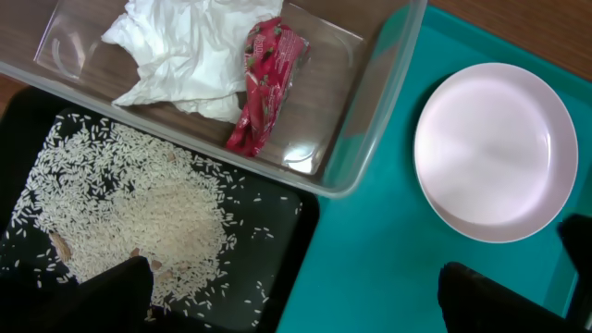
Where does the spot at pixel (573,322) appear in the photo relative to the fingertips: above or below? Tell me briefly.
In the photo, the spot at pixel (573,322) is below the fingertips.
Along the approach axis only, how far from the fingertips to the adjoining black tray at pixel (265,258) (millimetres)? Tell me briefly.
158 mm in the pointing direction.
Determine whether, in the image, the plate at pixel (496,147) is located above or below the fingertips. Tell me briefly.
The plate at pixel (496,147) appears above the fingertips in the image.
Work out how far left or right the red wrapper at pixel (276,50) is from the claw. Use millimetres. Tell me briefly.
From here, 18 mm left.
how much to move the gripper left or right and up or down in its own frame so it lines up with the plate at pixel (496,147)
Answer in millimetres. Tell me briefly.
You'd move 219 mm right and 52 mm down.
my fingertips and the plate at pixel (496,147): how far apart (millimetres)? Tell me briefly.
324 mm, roughly.
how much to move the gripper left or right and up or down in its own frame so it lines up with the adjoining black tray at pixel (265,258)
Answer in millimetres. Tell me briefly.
Move 31 mm left and 141 mm down.
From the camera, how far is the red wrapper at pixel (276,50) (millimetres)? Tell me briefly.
It's 261 mm away.
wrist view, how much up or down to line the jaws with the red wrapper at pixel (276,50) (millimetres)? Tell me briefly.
That's 49 mm up, gripper frame.
